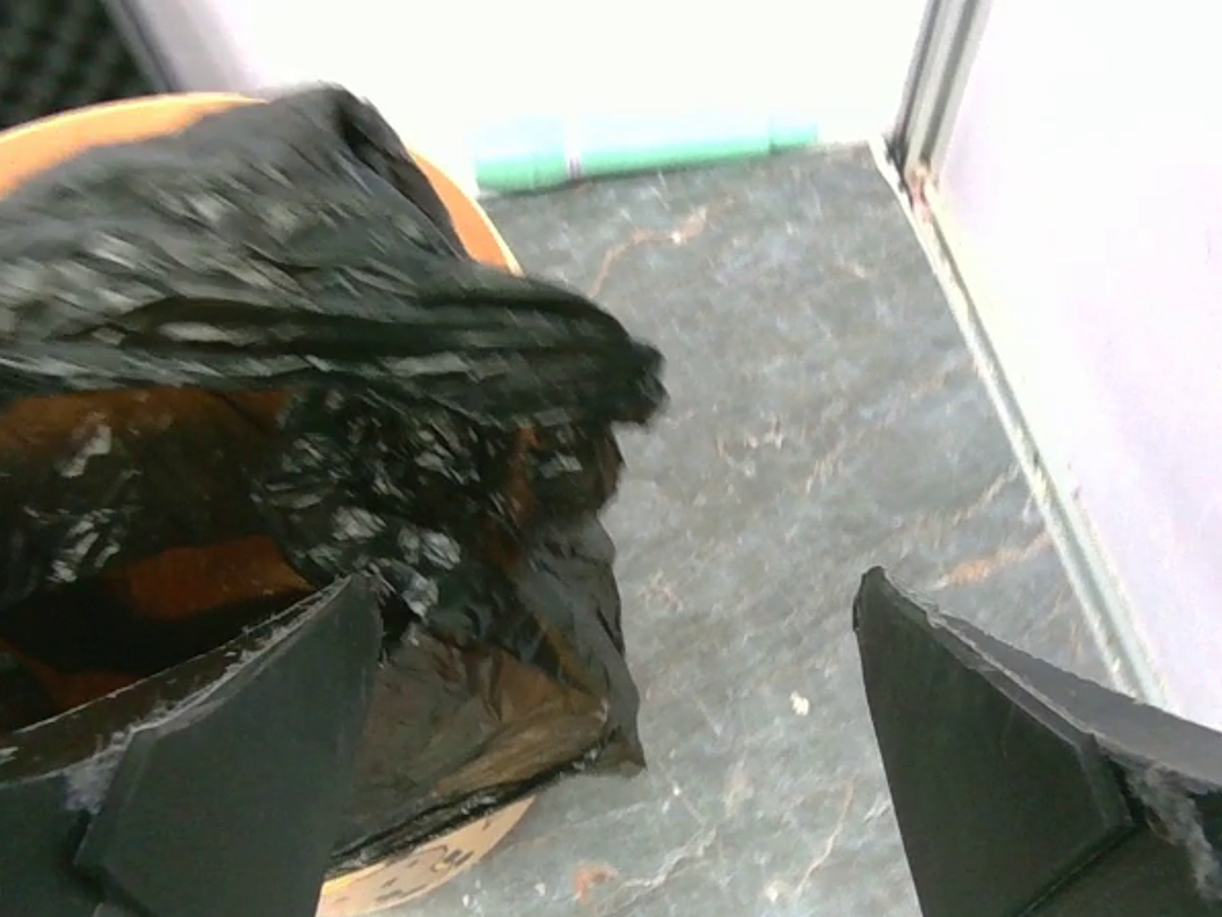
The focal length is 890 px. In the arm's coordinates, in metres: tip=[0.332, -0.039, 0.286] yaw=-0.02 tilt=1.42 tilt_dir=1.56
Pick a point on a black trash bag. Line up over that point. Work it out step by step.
Black trash bag: pixel (154, 339)
Going straight down, the gripper lands at: (664, 853)
Error right in the image ≈ -0.061 m
Error up in the image ≈ 0.021 m
Image right, in the arm's axes = (cos(yaw), sin(yaw)) = (cos(-0.02), sin(-0.02)) = (1.000, -0.020)
Image up, in the arm's axes = (-sin(yaw), cos(yaw)) = (0.020, 1.000)
Move = error right × image right + error up × image up = -0.061 × (1.000, -0.020) + 0.021 × (0.020, 1.000) = (-0.061, 0.022) m
Target = tip + move = (0.332, -0.039) + (-0.061, 0.022) = (0.271, -0.017) m
Length of the move = √((-0.061)² + 0.022²) = 0.065 m
Lined up before moving (within 0.02 m)? 0.065 ≥ 0.02, so no
